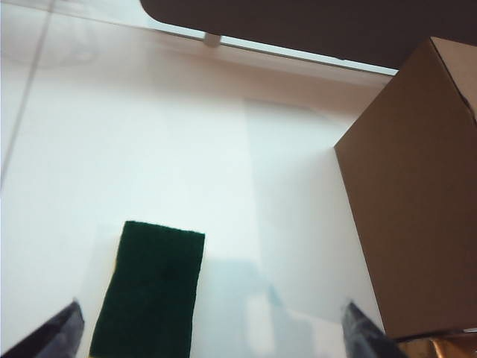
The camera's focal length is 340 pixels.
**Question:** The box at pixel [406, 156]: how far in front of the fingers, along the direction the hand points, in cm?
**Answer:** 23.0 cm in the pointing direction.

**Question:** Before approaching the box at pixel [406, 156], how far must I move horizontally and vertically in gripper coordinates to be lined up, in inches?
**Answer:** Go 6.3 in right and 2.3 in down.

